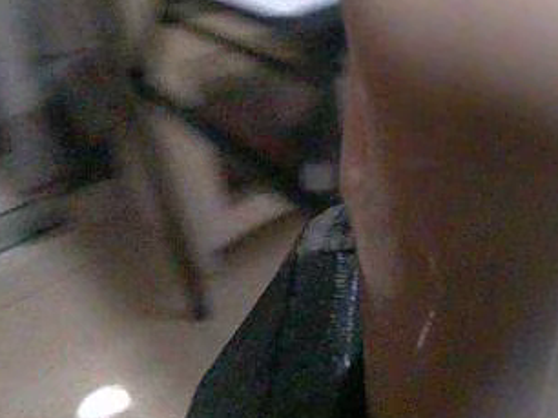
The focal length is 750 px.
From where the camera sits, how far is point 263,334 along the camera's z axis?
67 mm

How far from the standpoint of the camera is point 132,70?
1.012 metres

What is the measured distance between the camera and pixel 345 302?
0.067 meters

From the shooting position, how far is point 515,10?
0.176 feet
